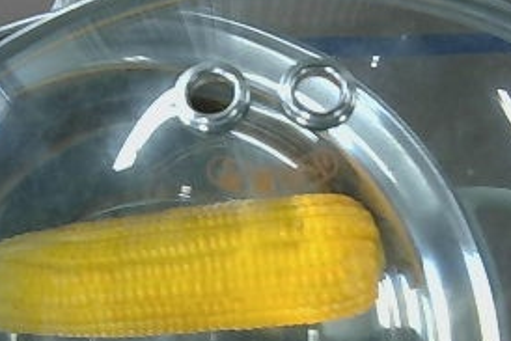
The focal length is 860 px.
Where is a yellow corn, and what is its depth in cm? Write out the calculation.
Location: (288, 259)
Endpoints: (145, 214), (155, 333)
Apparent span = √((155 - 145)² + (333 - 214)²) = 119 px
Real span ≈ 3.6 cm
Distance from the camera = focal length × real span / apparent span = 860 × 3.6 / 119 = 26.0 cm
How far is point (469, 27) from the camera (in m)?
0.208
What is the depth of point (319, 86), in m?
0.228
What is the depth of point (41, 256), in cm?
25.1
